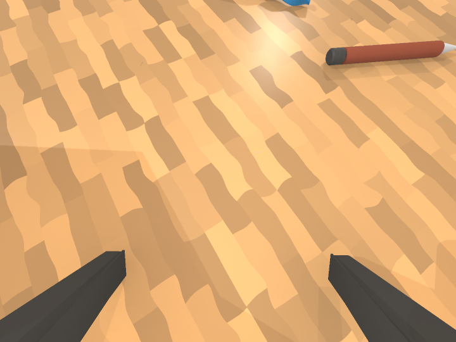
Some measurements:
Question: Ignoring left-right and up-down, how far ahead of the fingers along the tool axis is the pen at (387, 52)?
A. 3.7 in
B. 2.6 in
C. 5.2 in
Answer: B

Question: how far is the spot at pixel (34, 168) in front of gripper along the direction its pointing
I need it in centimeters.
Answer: 2.5 cm

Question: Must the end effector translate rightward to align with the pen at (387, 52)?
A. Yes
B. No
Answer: A

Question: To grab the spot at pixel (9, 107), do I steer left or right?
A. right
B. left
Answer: B

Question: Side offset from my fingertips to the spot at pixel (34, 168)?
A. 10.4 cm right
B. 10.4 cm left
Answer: B

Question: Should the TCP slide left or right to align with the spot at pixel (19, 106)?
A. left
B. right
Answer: A

